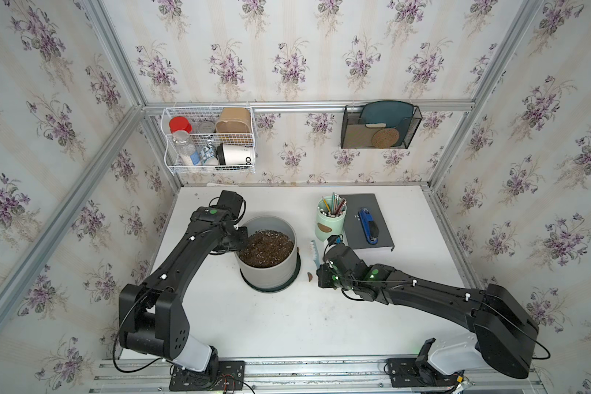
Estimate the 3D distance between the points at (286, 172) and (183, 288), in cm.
82.3
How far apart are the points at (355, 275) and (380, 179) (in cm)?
73.9
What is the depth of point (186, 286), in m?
0.489
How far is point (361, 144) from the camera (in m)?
1.015
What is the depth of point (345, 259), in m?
0.631
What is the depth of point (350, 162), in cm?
119.8
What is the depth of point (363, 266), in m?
0.654
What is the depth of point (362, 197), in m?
1.147
